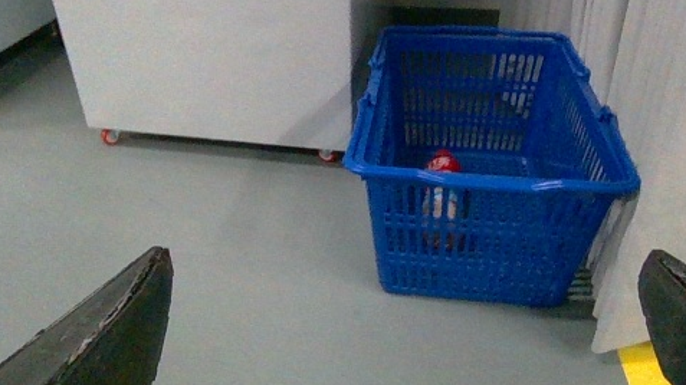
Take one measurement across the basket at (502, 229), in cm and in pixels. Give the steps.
Physical span ≈ 32.0 cm
Edge pixels: (346, 154), (637, 176)
Span in pixels = √((637 − 346)² + (176 − 154)²) = 292 px
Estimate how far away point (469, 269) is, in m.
0.75
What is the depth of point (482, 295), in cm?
77.6
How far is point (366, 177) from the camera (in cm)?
65.5
